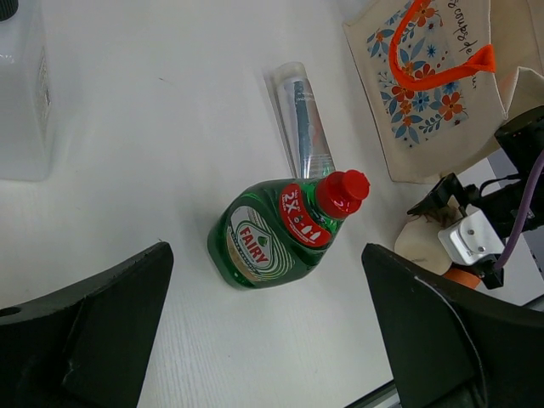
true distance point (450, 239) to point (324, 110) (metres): 0.279
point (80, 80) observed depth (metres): 0.354
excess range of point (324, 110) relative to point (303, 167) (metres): 0.074
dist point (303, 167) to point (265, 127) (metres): 0.076
